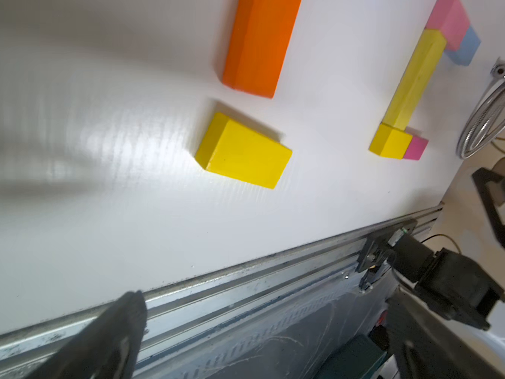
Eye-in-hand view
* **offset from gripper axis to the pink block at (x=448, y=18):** right 17 centimetres, up 9 centimetres
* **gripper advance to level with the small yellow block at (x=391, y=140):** 18 centimetres
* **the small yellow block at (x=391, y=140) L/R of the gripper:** right
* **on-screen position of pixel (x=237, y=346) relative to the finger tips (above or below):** below
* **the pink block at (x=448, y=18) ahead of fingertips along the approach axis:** 20 centimetres
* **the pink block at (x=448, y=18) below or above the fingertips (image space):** above
